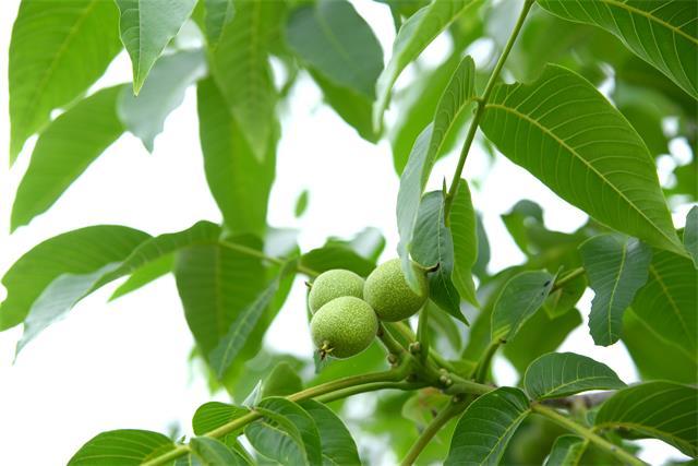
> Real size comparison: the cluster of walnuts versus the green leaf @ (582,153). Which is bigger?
The green leaf.
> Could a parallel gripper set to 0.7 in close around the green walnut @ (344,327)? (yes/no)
No.
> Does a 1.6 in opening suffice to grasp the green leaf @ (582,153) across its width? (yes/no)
No.
